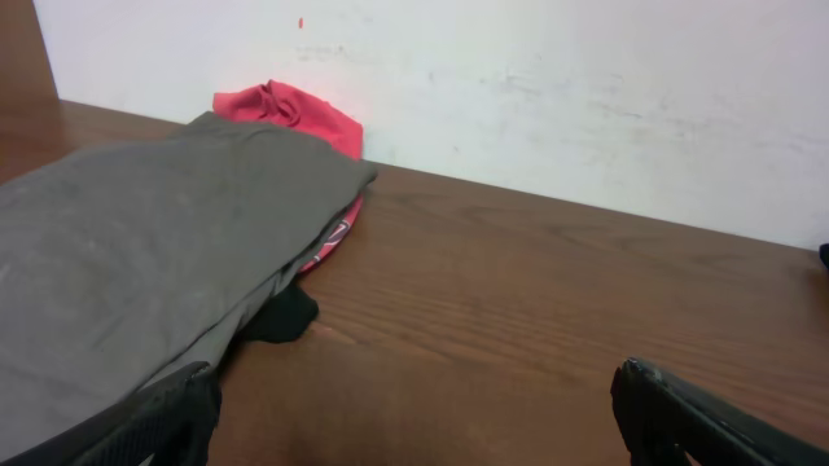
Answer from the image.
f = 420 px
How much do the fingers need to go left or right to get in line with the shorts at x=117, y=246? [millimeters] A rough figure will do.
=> 226 to the left
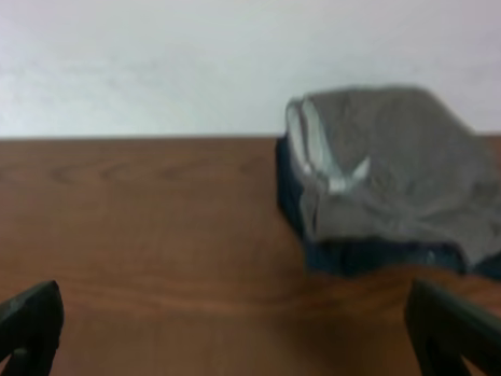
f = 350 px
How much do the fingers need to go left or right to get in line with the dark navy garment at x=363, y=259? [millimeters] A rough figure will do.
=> 157 to the right
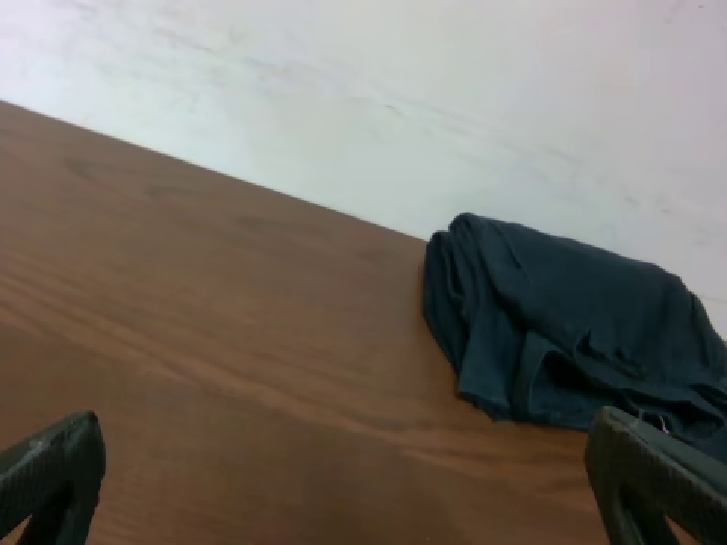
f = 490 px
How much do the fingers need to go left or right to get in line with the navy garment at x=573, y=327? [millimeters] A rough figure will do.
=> 174 to the right
